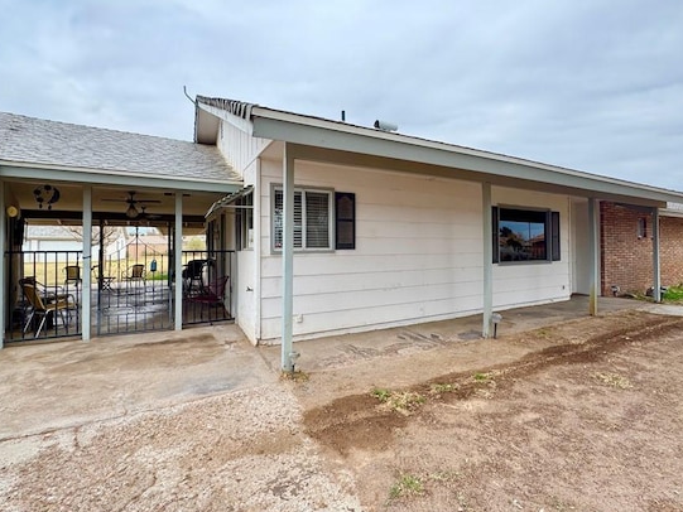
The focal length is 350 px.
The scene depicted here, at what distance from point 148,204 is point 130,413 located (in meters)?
7.64

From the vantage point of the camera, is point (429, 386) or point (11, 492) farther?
point (429, 386)

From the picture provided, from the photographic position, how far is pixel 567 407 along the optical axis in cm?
313

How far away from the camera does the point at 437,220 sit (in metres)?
6.44

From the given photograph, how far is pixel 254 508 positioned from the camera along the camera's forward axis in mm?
2010

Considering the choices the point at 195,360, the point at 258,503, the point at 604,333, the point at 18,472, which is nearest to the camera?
the point at 258,503

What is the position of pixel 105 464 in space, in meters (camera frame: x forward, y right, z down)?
(2.47, -1.58, 1.39)

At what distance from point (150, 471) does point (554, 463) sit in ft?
8.75

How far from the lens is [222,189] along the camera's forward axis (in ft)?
19.6

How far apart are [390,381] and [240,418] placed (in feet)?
5.19

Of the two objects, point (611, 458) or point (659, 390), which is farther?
point (659, 390)

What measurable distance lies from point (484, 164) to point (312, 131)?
2.50m

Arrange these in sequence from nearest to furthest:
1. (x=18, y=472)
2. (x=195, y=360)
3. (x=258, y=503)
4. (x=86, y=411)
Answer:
(x=258, y=503) < (x=18, y=472) < (x=86, y=411) < (x=195, y=360)

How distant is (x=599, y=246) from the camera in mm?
9123

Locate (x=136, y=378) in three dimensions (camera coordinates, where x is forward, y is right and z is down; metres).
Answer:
(3.98, -2.24, 1.34)

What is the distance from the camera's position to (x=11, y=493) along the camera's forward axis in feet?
7.23

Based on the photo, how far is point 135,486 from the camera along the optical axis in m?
2.23

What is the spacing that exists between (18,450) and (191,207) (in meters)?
7.75

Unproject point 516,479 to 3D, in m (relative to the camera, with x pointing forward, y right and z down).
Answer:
(2.19, 1.10, 1.39)

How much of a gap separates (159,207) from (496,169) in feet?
30.0

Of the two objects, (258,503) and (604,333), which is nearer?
(258,503)

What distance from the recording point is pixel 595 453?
2.44 metres

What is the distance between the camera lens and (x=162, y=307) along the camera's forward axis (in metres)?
8.91
